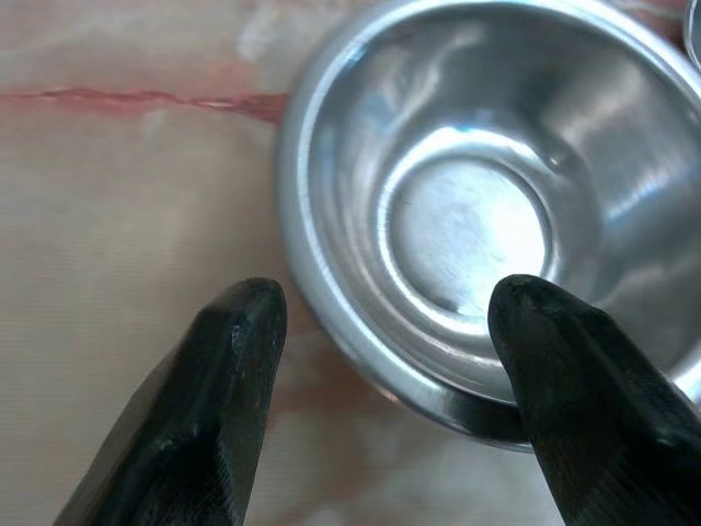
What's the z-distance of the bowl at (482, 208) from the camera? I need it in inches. Approximately 5.7in.
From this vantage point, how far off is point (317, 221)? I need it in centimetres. The camera is 10.3cm from point (317, 221).
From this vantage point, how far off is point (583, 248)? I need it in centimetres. That's 14.4cm.
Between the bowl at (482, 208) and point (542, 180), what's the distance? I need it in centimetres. Approximately 2.3cm.
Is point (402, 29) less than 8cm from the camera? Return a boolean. False
